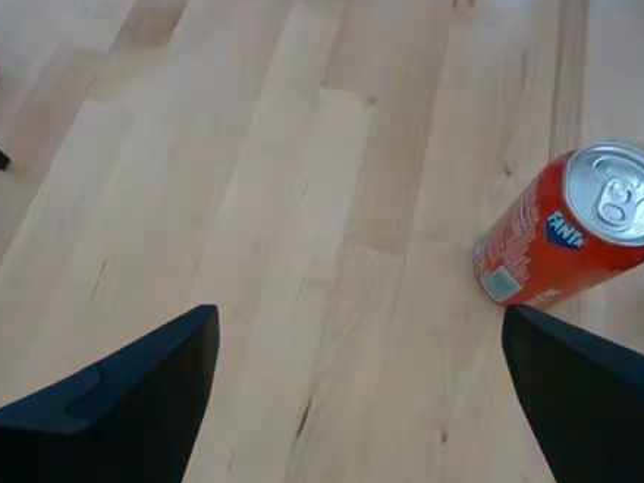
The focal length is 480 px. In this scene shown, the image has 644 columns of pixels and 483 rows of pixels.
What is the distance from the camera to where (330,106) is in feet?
1.265

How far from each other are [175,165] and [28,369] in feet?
0.572

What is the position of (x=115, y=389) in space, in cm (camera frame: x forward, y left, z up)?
(6.5, 2.9, -2.1)

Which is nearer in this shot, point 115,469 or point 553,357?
point 115,469

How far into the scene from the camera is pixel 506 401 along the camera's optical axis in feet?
1.003

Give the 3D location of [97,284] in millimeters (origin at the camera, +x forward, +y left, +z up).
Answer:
(330, 158, -30)

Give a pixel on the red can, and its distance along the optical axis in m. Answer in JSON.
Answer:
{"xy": [578, 225], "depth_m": 0.220}

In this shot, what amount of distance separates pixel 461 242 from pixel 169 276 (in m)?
0.210

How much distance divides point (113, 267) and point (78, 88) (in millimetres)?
166

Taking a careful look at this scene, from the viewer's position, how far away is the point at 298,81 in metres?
0.394

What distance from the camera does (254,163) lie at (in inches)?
14.40

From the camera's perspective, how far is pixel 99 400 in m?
0.063

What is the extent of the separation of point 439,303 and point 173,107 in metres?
0.258

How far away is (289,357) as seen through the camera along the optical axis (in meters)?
0.313

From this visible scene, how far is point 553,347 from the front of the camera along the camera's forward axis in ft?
0.281

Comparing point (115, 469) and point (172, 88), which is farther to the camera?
point (172, 88)

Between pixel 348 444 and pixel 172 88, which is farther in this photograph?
pixel 172 88

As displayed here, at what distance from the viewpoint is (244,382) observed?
1.009 feet
